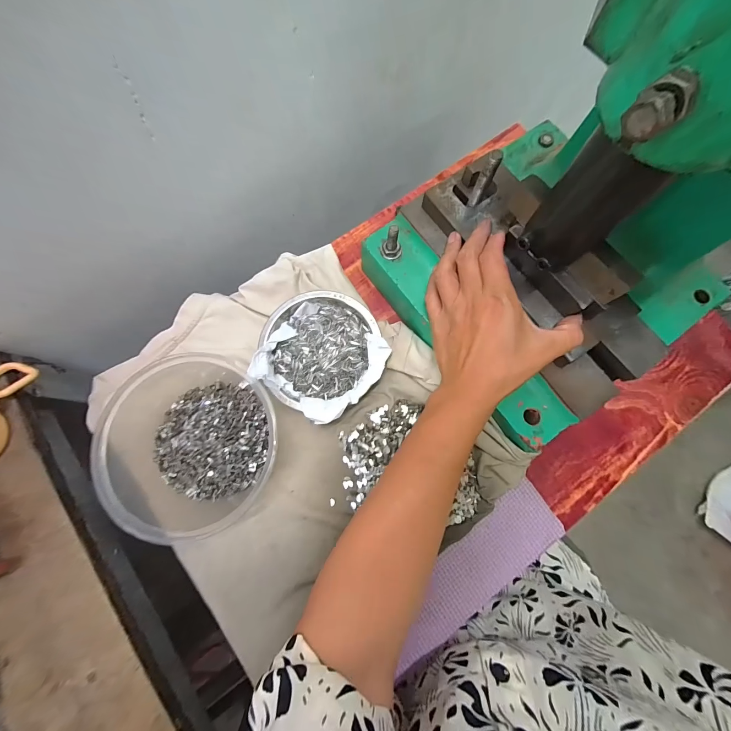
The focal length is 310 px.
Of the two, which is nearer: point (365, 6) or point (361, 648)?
point (361, 648)

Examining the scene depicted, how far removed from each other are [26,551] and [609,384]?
51.6 centimetres

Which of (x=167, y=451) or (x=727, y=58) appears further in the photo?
(x=167, y=451)

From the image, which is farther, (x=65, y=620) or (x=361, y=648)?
(x=65, y=620)

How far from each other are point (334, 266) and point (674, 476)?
1.351 meters

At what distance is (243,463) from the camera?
29.1 cm

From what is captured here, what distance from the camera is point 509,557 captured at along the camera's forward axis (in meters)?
0.295

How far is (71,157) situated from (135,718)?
1.555 ft

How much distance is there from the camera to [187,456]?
11.02 inches

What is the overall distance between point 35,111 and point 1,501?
13.00 inches

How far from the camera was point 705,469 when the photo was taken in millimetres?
1036

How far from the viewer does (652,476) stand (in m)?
1.058

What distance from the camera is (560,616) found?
30.7cm

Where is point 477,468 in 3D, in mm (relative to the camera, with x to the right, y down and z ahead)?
(109, 100, 306)

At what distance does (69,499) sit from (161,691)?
7.01 inches

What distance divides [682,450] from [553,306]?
1.258m

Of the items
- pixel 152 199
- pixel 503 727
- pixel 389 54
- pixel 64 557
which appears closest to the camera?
pixel 503 727

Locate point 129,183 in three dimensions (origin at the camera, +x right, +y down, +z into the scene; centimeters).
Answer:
(-27.1, -20.9, 36.0)

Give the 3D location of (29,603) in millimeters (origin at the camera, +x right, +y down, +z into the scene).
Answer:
(-271, 191, 253)

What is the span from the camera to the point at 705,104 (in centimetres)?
11.2

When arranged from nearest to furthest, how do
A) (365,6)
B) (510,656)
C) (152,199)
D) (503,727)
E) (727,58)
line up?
(727,58) → (503,727) → (510,656) → (365,6) → (152,199)

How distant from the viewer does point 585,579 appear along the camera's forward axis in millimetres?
392

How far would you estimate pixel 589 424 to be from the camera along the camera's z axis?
33.3 centimetres
